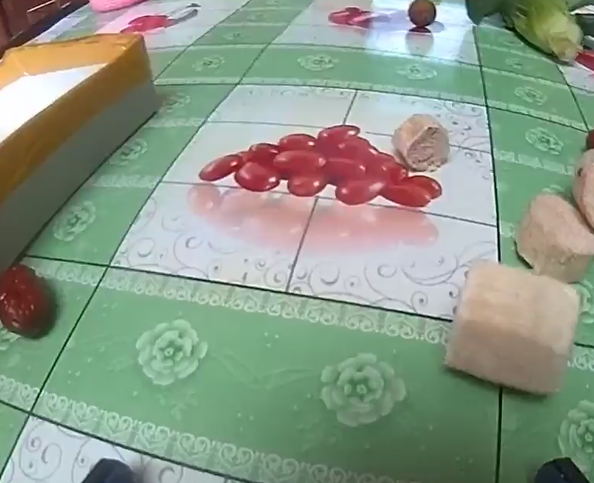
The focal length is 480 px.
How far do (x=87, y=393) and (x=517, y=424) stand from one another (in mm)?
123

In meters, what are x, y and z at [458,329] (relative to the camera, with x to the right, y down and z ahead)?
(0.040, 0.021, 0.111)

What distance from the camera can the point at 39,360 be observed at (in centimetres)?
13.5

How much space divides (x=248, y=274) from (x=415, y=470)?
81 millimetres

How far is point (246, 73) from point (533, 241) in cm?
19.1

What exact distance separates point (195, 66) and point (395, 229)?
0.189 m

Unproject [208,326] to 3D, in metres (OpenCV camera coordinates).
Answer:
(-0.027, 0.025, 0.141)

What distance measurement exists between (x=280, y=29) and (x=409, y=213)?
220 millimetres

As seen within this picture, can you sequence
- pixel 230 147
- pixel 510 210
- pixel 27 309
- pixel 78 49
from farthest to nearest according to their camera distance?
pixel 78 49, pixel 230 147, pixel 510 210, pixel 27 309

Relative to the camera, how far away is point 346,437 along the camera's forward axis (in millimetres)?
112

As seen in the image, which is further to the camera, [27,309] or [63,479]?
[27,309]

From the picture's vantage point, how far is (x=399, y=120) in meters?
0.217

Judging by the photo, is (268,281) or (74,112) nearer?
(268,281)

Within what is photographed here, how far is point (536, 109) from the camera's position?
0.754 ft

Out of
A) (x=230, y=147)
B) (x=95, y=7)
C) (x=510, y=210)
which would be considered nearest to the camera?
(x=510, y=210)

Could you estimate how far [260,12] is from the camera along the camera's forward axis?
0.363 metres

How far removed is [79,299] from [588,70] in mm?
344

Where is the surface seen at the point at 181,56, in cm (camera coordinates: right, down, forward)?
(-7.8, -12.6, 29.9)

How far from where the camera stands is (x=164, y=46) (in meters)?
0.320

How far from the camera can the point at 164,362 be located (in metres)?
0.132

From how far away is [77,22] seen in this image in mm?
435

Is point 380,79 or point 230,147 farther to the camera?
point 380,79

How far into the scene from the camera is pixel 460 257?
0.154 meters
